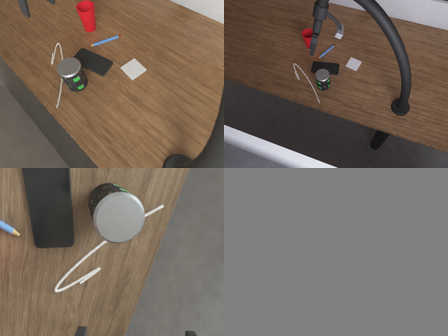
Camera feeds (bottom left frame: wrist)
Give an estimate of the distance between the phone at (50, 206) and the can at (115, 213).
About 14.2 cm.

Which is the more distant of the can at (115, 213) and the phone at (50, 206)?
the phone

Give me the range from the camera to pixel (63, 306).
It's 44.5 cm away.

Can you tell me which is farther away, pixel (45, 230) or pixel (169, 269)?
Pixel (169, 269).

Pixel (220, 327) closer than pixel (16, 236)? Yes or no?
No.

Estimate depth: pixel (51, 325).
Its depth is about 46.5 cm.

What's the depth to pixel (112, 260)?
It's roughly 41.3 cm from the lens.

